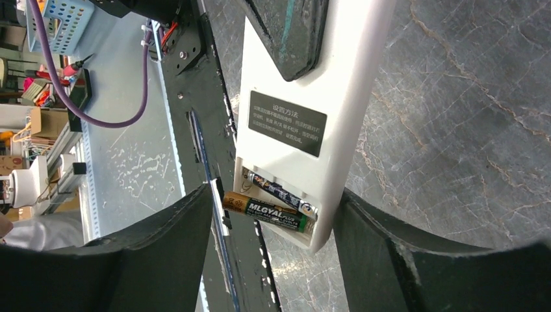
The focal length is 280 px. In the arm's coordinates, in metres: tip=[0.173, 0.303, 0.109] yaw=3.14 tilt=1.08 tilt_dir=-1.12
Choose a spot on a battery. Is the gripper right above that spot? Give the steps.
Battery: at (270, 188)
Spot straight below the gripper: (271, 188)
Gap right in the picture ~ 0.012 m
Gap up in the picture ~ 0.002 m
Picture right, in the arm's axes = (cos(yaw), sin(yaw)) = (cos(3.14), sin(3.14)) = (-1.000, 0.002)
Picture up, in the arm's axes = (-sin(yaw), cos(yaw)) = (-0.002, -1.000)
Move = gap right * picture right + gap up * picture up = 0.012 * (-1.000, 0.002) + 0.002 * (-0.002, -1.000) = (-0.012, -0.002) m
Goal = tip + move = (0.173, 0.303) + (-0.012, -0.002) = (0.161, 0.301) m
Distance to move = sqrt((-0.012)**2 + (-0.002)**2) = 0.012 m
Lined up (within 0.02 m)? 0.012 < 0.02, so yes
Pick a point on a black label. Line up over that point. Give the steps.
Black label: at (284, 120)
Spot straight below the gripper: (271, 188)
Gap right in the picture ~ 0.030 m
Gap up in the picture ~ 0.030 m
Picture right, in the arm's axes = (cos(yaw), sin(yaw)) = (cos(3.14), sin(3.14)) = (-1.000, 0.002)
Picture up, in the arm's axes = (-sin(yaw), cos(yaw)) = (-0.002, -1.000)
Move = gap right * picture right + gap up * picture up = 0.030 * (-1.000, 0.002) + 0.030 * (-0.002, -1.000) = (-0.030, -0.030) m
Goal = tip + move = (0.173, 0.303) + (-0.030, -0.030) = (0.143, 0.273) m
Distance to move = sqrt((-0.030)**2 + (-0.030)**2) = 0.042 m
Lined up to begin with (within 0.02 m)? 0.042 >= 0.02, so no
